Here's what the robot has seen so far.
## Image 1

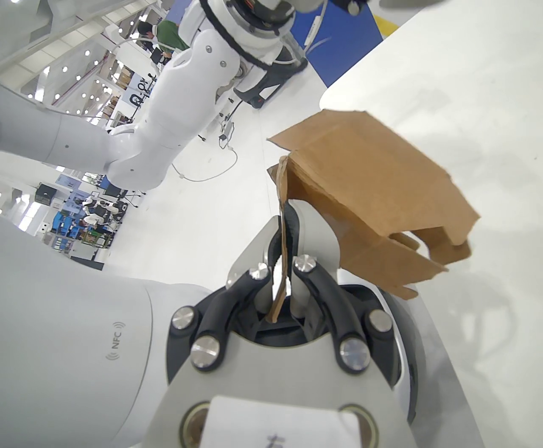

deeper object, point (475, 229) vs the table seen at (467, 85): The table seen at (467, 85).
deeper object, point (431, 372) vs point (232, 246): Point (232, 246).
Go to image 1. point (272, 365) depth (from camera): 0.06 meters.
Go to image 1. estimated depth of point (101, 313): 0.20 meters.
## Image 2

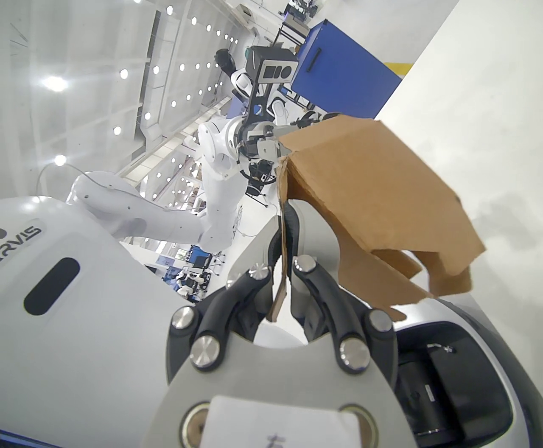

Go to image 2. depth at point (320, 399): 0.05 meters.
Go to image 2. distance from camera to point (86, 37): 3.01 meters.
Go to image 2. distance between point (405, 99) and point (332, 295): 0.64 meters.
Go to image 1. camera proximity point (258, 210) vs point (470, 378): Point (470, 378).
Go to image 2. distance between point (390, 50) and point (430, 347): 2.71 meters.
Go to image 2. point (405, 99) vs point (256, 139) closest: Point (256, 139).
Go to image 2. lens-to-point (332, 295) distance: 0.07 meters.
